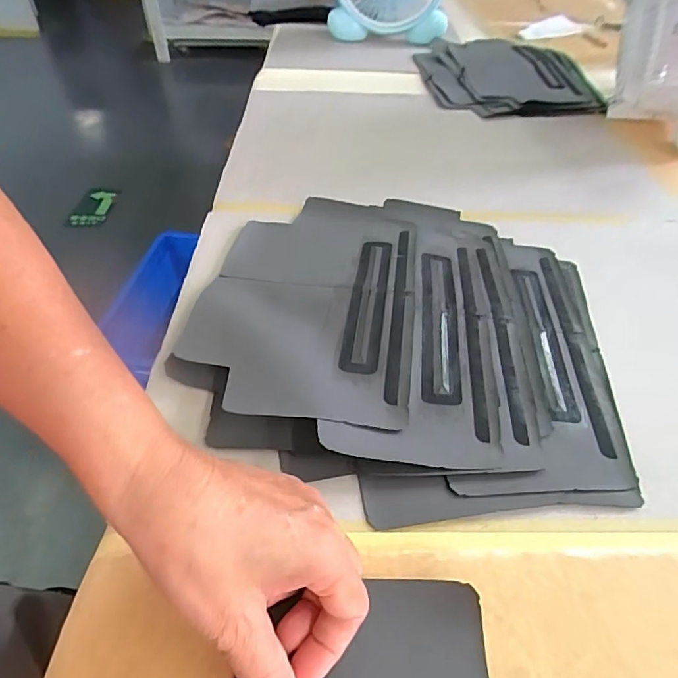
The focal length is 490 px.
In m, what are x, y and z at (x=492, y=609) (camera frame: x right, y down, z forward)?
(0.081, 0.143, 0.261)

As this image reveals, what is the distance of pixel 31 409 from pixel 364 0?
3.129 feet

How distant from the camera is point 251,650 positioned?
20.3 centimetres

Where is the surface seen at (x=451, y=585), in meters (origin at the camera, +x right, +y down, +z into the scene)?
(0.059, 0.129, 0.259)

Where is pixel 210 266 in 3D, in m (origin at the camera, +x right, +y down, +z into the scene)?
(-0.118, -0.067, 0.457)

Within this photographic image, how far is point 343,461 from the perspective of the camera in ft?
1.031

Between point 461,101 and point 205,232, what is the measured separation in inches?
19.06

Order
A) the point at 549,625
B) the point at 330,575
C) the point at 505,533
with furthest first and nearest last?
the point at 505,533 > the point at 549,625 > the point at 330,575

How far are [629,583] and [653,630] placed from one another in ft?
0.076

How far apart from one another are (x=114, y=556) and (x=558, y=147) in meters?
0.659

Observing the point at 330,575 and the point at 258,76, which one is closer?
the point at 330,575

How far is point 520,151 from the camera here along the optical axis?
0.643 meters

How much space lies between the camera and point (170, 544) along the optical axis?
0.186m

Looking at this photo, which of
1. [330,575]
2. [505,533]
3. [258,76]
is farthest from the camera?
[258,76]

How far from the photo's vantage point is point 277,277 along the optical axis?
43.7 centimetres

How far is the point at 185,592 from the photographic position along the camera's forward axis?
18.8 cm

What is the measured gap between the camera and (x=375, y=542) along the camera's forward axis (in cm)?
28.5

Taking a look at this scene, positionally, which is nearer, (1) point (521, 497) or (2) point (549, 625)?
(2) point (549, 625)

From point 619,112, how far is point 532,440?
1.983 feet

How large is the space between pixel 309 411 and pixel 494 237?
0.297 meters

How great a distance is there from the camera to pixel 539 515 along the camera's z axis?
29.7 centimetres

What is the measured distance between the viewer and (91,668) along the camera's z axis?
0.236 metres
